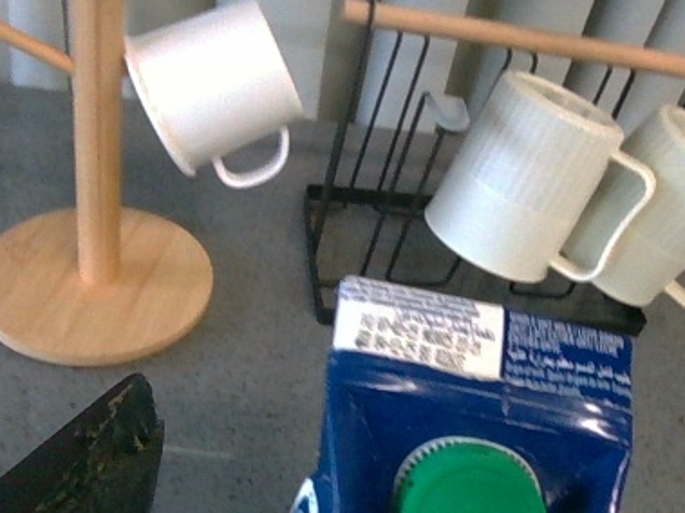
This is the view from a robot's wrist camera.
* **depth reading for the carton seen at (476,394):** 151 millimeters
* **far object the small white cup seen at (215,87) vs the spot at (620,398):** the small white cup seen at (215,87)
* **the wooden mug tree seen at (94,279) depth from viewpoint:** 412 millimeters
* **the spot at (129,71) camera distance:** 335 millimeters
